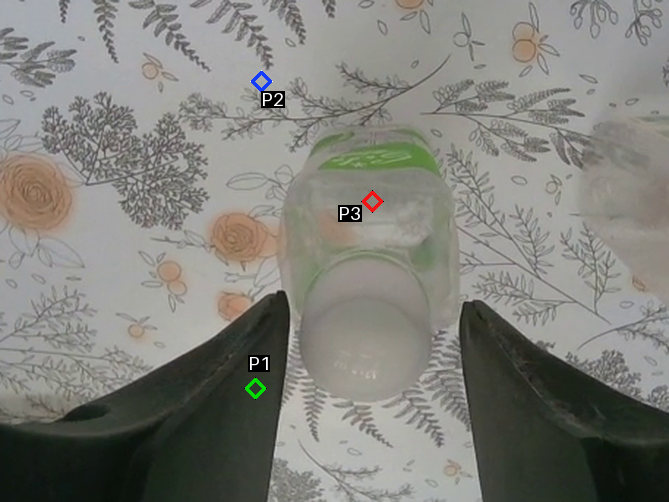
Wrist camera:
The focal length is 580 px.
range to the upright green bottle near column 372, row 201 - 6 inches
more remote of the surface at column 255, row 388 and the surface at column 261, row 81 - the surface at column 261, row 81
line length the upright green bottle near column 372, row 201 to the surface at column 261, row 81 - 5 inches
